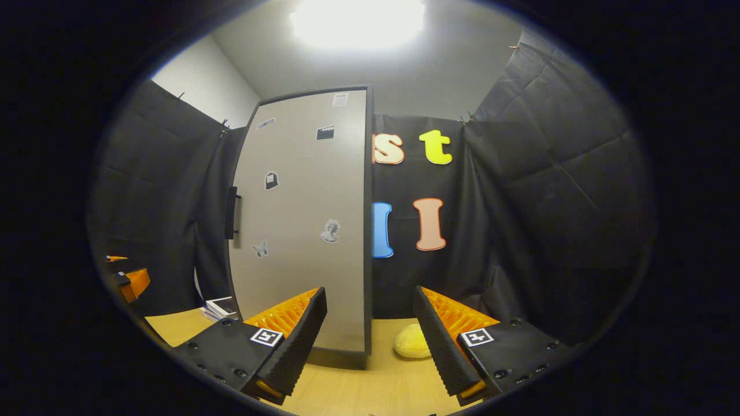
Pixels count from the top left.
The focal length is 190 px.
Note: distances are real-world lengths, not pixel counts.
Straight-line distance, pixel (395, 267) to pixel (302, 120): 37.3in.
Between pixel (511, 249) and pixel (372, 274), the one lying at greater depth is pixel (511, 249).
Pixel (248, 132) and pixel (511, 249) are 45.8in apart.
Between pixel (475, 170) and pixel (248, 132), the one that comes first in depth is pixel (248, 132).
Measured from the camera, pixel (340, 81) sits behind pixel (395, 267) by 37.0in.
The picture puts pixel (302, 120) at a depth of 16.7in.
